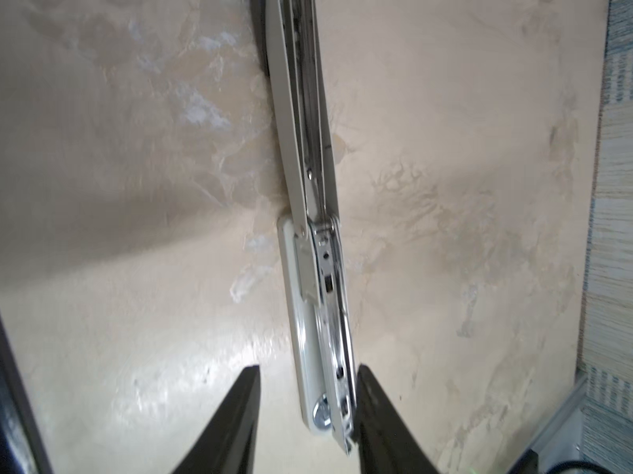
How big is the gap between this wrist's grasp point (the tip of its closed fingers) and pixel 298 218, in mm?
81

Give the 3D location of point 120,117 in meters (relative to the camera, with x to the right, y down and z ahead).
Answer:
(-0.088, -0.051, 0.115)

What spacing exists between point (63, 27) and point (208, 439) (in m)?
0.15

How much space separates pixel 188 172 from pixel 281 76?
0.219ft

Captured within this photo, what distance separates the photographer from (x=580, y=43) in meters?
0.33

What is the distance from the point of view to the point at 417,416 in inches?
10.45

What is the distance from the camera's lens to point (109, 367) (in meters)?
0.13

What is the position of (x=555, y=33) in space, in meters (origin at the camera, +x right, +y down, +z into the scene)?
(0.264, -0.211, 0.298)

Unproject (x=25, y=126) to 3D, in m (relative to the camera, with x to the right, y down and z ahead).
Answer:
(-0.116, -0.041, 0.100)

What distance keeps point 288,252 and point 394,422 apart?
10.8cm

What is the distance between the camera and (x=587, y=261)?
1.605 ft

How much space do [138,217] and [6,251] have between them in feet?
0.16

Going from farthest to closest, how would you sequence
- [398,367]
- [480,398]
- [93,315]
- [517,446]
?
[517,446] → [480,398] → [398,367] → [93,315]

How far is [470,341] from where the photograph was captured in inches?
11.63

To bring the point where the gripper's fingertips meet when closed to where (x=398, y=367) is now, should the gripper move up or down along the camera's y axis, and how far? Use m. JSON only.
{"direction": "down", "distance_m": 0.059}

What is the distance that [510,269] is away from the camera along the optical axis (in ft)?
1.05

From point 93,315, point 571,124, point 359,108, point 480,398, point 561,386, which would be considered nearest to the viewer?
point 93,315

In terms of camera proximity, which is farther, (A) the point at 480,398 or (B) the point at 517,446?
(B) the point at 517,446

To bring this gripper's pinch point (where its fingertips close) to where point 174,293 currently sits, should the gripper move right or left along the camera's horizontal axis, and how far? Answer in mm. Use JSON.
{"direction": "left", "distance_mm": 70}

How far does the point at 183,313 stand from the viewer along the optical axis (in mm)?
141

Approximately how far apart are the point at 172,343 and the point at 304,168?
113mm

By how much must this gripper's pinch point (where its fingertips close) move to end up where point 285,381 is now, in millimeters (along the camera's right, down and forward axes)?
(-17, 43, 85)

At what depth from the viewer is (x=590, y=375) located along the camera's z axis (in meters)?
0.53

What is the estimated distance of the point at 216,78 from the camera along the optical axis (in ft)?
0.43

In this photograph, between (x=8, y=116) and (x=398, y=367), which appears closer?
(x=8, y=116)

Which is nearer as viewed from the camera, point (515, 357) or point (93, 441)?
point (93, 441)

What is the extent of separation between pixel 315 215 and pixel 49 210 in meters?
0.12
